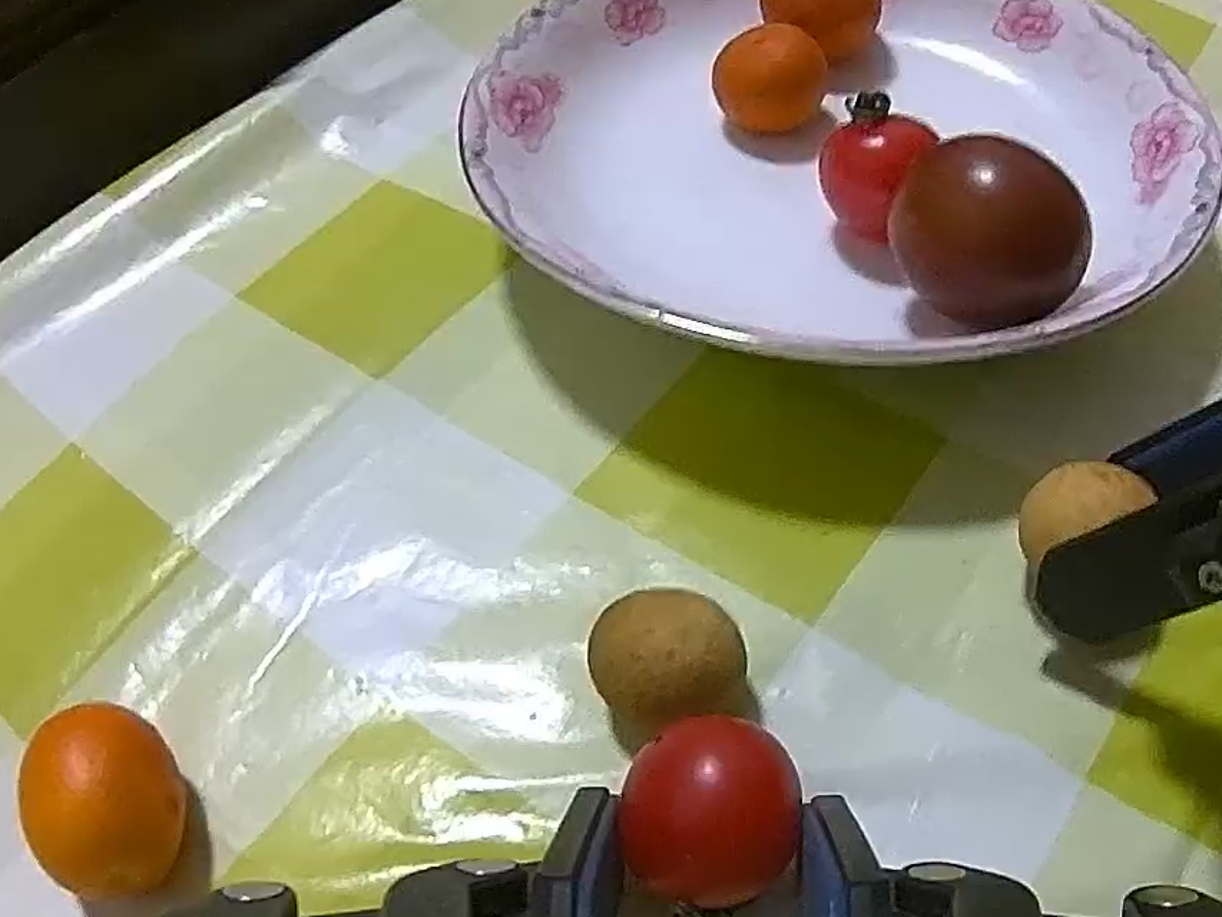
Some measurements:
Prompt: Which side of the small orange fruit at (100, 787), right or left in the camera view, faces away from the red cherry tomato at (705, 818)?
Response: Left.

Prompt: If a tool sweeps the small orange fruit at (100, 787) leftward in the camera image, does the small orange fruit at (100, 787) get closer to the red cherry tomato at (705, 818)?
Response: No.

